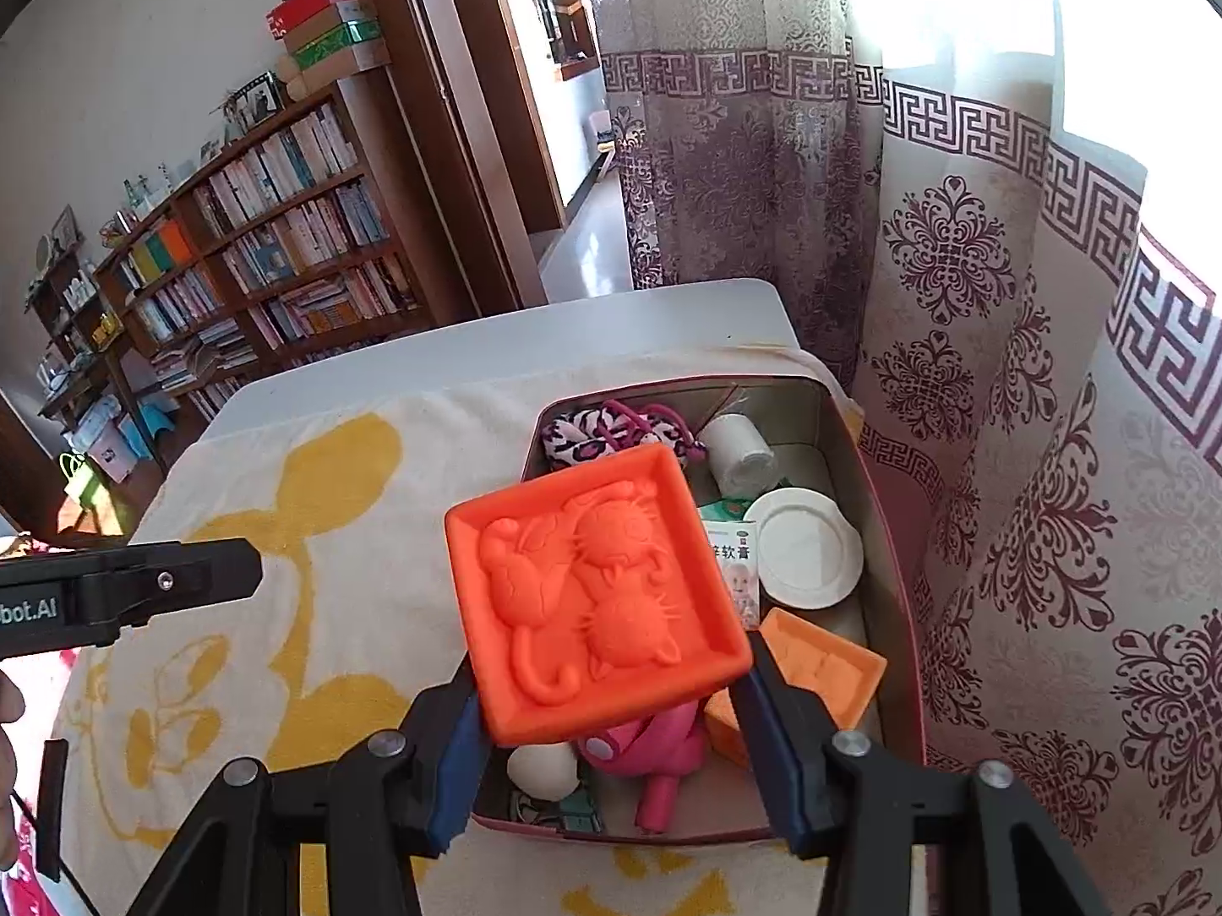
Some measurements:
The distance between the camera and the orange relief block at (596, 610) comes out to 10.0 cm.
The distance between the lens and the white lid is 25.1 cm.
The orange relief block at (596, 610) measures 5.2 cm across.
